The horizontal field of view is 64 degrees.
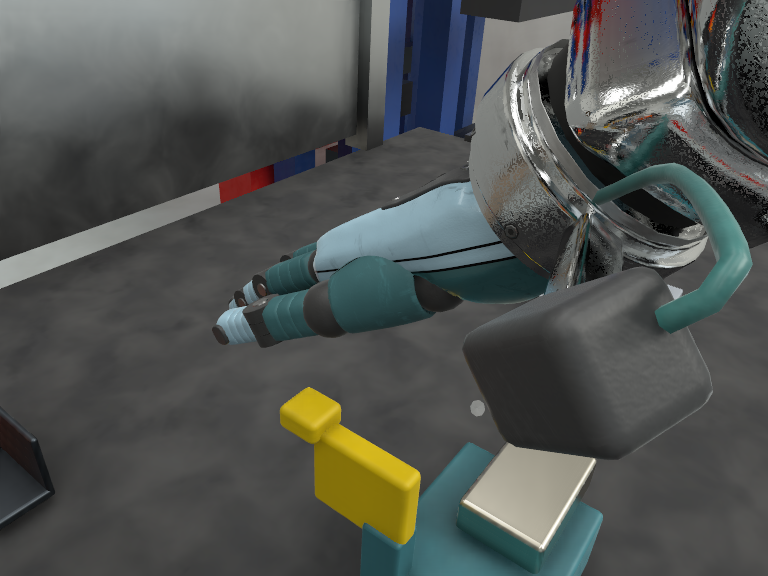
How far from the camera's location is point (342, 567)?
0.326 metres

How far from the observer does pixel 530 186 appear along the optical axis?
0.434ft

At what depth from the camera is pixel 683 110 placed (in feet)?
0.348

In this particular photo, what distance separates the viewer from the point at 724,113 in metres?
0.102

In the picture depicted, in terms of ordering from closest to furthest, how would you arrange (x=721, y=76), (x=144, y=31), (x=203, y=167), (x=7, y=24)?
(x=721, y=76) → (x=7, y=24) → (x=144, y=31) → (x=203, y=167)

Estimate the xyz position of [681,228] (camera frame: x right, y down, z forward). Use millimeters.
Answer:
(66, -13, 136)

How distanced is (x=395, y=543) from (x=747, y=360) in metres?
0.385

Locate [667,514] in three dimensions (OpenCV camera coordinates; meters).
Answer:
(0.170, 0.135, 0.366)

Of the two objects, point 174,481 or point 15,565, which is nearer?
point 15,565

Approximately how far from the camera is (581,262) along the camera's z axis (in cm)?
9.9

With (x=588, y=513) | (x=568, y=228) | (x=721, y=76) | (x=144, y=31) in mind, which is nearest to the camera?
(x=721, y=76)

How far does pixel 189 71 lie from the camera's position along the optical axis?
0.627 meters

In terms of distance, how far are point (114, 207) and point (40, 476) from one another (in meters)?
0.336

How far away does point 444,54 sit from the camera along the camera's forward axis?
1.919 metres

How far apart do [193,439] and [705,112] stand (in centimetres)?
36.6

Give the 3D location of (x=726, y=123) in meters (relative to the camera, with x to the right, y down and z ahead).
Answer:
(0.058, -0.028, 0.104)

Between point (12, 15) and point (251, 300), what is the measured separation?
0.396 m

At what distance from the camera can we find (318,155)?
335.4 centimetres

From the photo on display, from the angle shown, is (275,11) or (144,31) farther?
(275,11)

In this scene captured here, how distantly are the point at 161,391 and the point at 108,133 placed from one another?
0.282 metres

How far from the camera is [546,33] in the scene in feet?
11.153

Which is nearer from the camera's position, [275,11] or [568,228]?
[568,228]

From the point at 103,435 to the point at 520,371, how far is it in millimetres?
389
